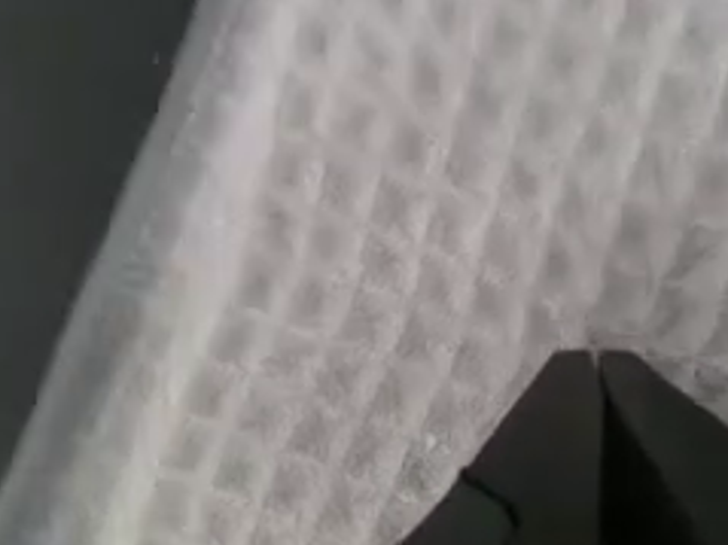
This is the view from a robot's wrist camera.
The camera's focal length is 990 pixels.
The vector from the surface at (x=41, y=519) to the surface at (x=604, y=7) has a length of 12.3cm.
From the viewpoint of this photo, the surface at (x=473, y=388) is 14.1cm away.
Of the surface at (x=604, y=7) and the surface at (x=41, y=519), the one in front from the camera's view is the surface at (x=604, y=7).
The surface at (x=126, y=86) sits 16.4cm from the camera.
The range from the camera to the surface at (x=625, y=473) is 8.3cm.
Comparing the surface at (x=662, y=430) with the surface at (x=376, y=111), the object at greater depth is the surface at (x=376, y=111).
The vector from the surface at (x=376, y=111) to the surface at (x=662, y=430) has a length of 7.1cm.
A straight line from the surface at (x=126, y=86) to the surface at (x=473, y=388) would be 7.4cm long.
